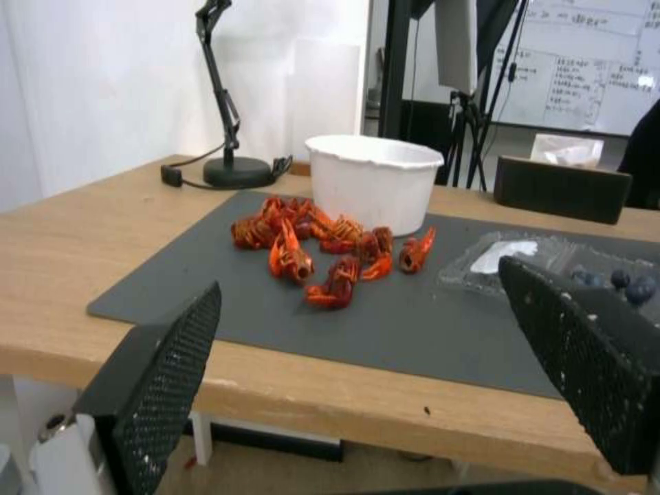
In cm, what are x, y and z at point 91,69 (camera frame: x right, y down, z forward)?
(-59.7, -34.4, 83.6)

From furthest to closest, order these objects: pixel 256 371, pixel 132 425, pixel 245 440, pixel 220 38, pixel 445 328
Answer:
pixel 245 440, pixel 220 38, pixel 445 328, pixel 256 371, pixel 132 425

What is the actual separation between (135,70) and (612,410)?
3.280 feet

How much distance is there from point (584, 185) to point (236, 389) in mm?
741

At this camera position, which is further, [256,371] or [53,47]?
[53,47]

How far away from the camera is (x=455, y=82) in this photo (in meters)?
1.344

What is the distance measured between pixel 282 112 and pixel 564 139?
0.630 m

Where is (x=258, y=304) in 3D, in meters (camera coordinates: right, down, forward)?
(-0.070, 0.040, 0.338)

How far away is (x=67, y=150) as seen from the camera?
2.946 ft

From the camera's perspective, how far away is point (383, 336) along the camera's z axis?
0.312 metres

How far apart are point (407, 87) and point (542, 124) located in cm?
95.5

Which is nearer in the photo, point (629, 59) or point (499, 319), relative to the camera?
point (499, 319)

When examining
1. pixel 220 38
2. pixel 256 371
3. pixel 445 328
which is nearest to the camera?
pixel 256 371

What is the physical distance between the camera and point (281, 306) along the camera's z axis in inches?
13.33

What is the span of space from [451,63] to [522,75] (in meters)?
1.233

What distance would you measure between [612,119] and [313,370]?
2904 millimetres

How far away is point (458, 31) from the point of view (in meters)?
1.226

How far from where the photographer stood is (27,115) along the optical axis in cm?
87.3

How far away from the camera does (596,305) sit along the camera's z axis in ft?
0.271

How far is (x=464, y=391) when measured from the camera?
0.265 m

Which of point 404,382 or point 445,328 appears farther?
point 445,328

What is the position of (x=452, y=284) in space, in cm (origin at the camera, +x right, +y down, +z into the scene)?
(14.5, 2.9, 39.3)

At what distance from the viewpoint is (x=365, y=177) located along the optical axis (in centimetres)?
46.8
